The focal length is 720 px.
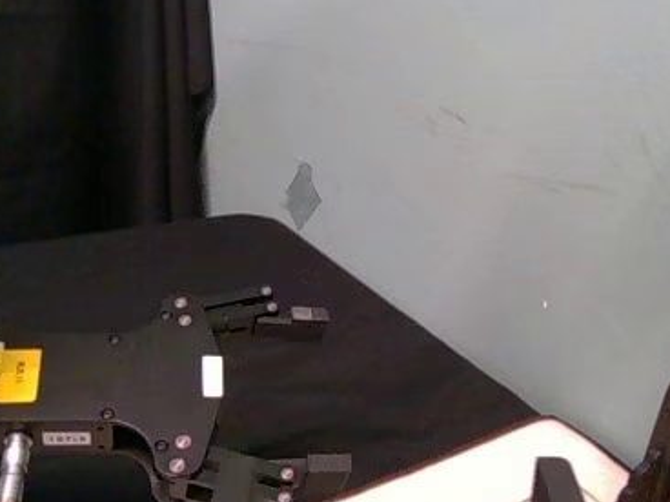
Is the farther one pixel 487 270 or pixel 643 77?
pixel 487 270

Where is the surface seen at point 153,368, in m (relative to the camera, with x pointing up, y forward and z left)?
(-0.048, 0.293, 0.073)

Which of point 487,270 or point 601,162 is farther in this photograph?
point 487,270

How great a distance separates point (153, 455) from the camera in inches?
10.80

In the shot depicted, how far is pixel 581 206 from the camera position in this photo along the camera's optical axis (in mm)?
461

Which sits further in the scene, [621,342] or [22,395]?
[621,342]

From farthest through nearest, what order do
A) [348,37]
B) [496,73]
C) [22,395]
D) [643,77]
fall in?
1. [348,37]
2. [496,73]
3. [643,77]
4. [22,395]

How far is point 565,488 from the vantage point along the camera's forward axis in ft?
0.489

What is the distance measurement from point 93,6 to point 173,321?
2.211 ft

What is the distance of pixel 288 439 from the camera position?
0.469 meters

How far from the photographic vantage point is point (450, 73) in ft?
1.788

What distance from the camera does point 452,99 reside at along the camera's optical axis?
0.548 m

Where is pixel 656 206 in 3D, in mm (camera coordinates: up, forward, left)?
(26, 415, -190)

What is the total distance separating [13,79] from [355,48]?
0.433 metres

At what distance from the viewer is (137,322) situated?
0.597 metres

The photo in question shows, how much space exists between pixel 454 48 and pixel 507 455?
298 mm

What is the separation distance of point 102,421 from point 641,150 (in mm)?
331

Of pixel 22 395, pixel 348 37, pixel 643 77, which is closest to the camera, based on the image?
pixel 22 395

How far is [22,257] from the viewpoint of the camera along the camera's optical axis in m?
0.694

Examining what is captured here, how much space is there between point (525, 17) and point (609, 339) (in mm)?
221

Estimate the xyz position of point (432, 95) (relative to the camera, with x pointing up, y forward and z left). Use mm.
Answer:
(124, 567, -78)

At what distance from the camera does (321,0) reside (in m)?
0.676

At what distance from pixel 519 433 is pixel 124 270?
390 millimetres
